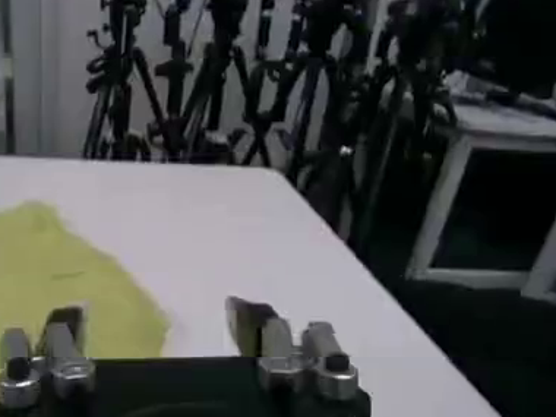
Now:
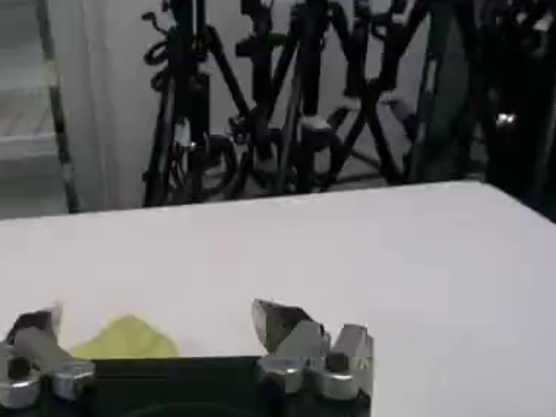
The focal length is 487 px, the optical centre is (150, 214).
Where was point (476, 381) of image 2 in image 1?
[207, 244]
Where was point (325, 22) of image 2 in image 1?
[228, 60]
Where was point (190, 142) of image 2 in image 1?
[112, 138]
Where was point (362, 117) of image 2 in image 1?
[256, 142]
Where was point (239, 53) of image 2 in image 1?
[157, 73]
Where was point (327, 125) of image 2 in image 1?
[226, 141]
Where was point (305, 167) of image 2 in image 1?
hidden
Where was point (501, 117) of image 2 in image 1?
[343, 148]
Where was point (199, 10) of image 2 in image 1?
[127, 37]
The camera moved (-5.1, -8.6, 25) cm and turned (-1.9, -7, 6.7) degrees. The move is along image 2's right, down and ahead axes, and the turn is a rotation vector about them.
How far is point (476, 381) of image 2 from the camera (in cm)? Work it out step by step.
Match in image 1: (207, 244)
Lens distortion: small
With the camera's turn undone = (207, 244) rotated by (1.9, 7, -6.7) degrees = (271, 218)
Disparity in x = 271 − 476 = -205 px
Pixels from centre = 271 − 150 = 121 px
Depth = (focal length × move right − pixels from centre × move ahead) ÷ disparity = (487 × (-5.1) − 121 × 25) ÷ (-205) = (-2483.7 − 3025) ÷ (-205) = -5508.7 ÷ (-205) = 26.9 cm
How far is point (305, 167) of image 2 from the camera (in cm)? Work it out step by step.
Match in image 1: hidden, so can't triangulate
Depth ≈ 108.4 cm
